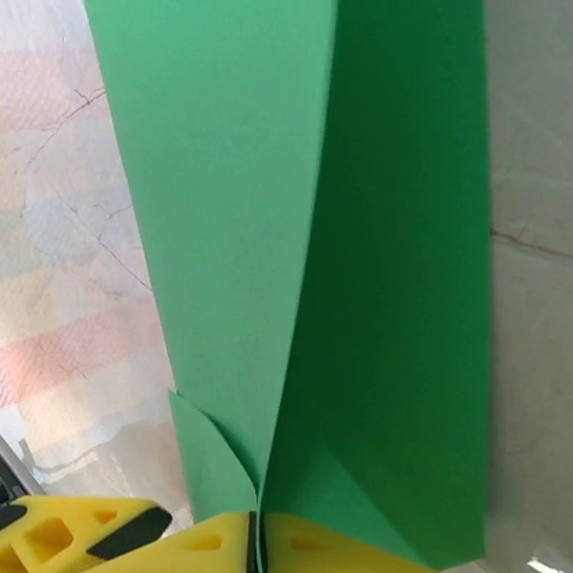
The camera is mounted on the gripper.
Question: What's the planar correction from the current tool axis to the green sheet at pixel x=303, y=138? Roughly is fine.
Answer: right: 0.01 meters, then up: 0.06 meters

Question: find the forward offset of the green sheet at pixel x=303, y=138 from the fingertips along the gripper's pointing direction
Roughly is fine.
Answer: about 0.02 meters

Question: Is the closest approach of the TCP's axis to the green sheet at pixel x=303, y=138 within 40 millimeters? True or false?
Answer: false

